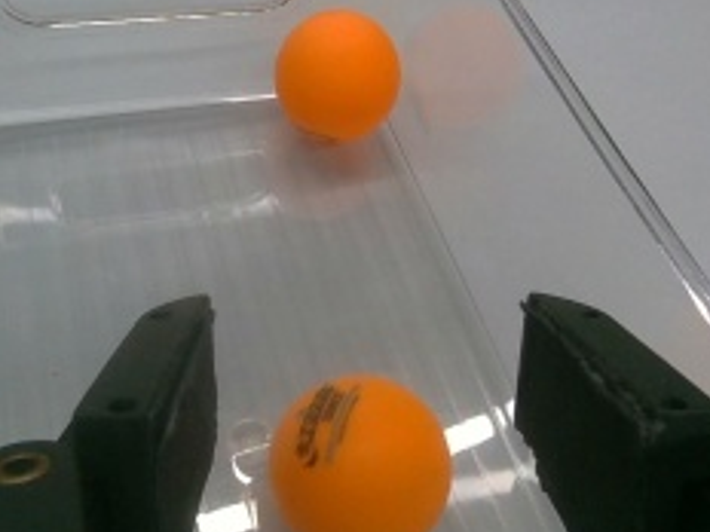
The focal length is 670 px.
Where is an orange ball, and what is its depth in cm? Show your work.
Location: (359, 466)
Opposite edges: (270, 469), (451, 469)
Apparent size = 451 - 270 = 181 px
True size ≈ 3.9 cm
Distance from the camera = focal length · true size / apparent size = 670 · 3.9 / 181 = 14.4 cm
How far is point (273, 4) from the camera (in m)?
0.266
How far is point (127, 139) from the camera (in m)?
0.220
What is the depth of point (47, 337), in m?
0.182
